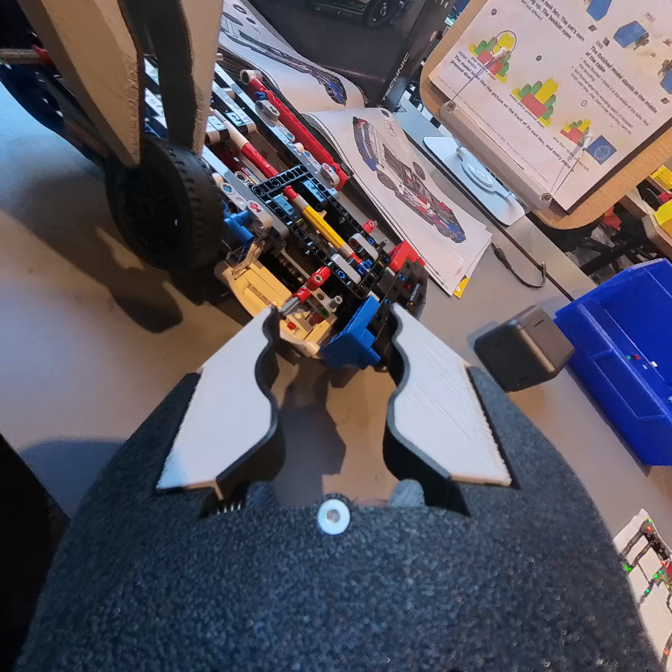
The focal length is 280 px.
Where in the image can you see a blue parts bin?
[627,344]

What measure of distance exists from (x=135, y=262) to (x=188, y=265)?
0.319 feet

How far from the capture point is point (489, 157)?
41.6cm

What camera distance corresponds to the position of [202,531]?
49mm

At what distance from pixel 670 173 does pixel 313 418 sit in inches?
181.17

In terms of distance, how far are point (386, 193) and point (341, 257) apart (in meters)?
0.19

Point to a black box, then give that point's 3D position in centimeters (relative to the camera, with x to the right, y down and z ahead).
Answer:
(524, 347), at (16.3, 0.9, 24.4)

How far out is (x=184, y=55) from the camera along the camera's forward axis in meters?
0.09

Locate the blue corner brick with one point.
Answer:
(351, 337)

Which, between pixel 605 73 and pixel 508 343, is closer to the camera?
pixel 508 343

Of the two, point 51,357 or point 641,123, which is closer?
point 51,357

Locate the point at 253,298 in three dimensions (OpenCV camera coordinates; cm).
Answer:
(-4.8, -2.2, 16.6)

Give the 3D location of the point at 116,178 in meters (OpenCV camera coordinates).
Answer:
(-0.074, -0.053, 0.095)

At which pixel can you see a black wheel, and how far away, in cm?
[164,206], 9.6 cm

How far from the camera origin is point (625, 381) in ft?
1.00

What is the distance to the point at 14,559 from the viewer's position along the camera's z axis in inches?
8.24

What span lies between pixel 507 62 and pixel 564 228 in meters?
0.24

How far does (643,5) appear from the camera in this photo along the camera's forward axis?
0.35 metres

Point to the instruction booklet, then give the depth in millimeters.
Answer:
[411,188], 373 millimeters

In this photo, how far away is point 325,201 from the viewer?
0.19 metres

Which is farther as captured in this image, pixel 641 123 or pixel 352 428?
pixel 641 123

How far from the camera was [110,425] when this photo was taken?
12.8cm
